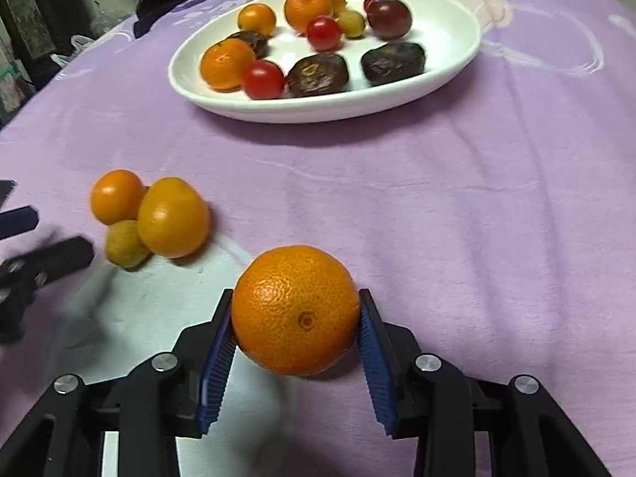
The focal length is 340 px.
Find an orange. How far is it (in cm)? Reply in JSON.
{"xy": [297, 303], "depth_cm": 9.5}
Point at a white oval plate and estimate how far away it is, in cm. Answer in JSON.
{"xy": [444, 26], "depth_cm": 24.1}
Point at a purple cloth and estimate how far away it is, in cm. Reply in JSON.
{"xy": [542, 215], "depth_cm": 13.7}
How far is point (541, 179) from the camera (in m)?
0.149
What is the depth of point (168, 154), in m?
0.226
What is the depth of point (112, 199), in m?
0.176
